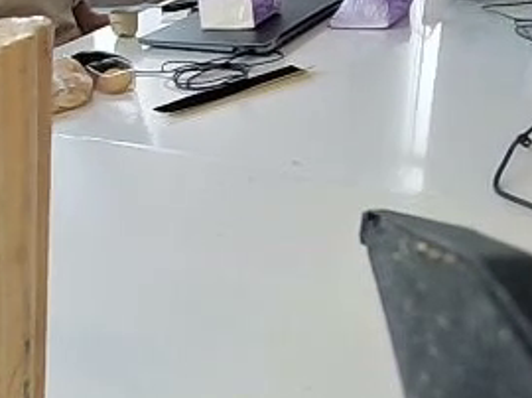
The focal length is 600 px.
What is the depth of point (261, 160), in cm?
56.7
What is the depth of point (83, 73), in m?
0.771
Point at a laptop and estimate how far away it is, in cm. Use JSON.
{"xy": [304, 10], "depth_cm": 96.3}
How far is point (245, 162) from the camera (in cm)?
56.6
